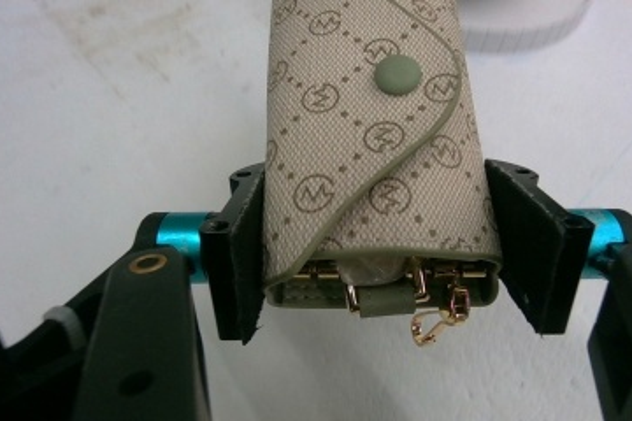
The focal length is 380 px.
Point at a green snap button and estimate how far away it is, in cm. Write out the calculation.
Position in the image: (397, 74)
Opposite edges: (374, 75), (422, 75)
Span in pixels = 422 - 374 = 48 px
Real span ≈ 1.2 cm
Depth = focal length · real span / span in pixels = 380 · 1.2 / 48 = 9.5 cm
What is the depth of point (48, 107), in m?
0.180
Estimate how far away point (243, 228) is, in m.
0.082
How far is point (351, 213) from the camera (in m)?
0.088
